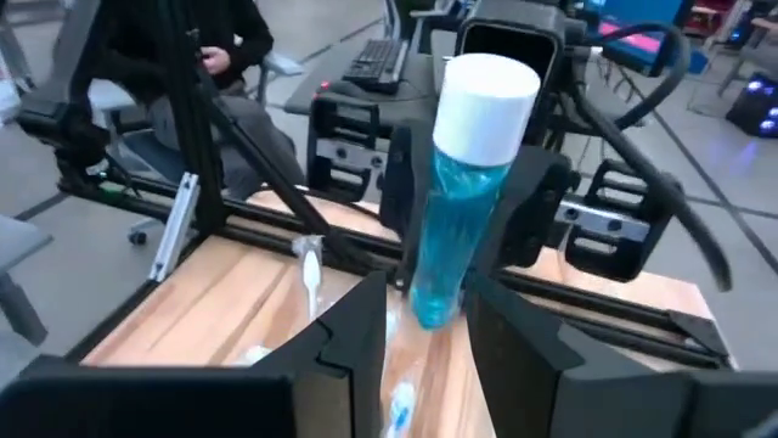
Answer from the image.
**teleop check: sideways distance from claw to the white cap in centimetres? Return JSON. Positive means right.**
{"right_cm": 1.2}

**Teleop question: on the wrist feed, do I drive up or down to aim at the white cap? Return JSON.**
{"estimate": "up"}

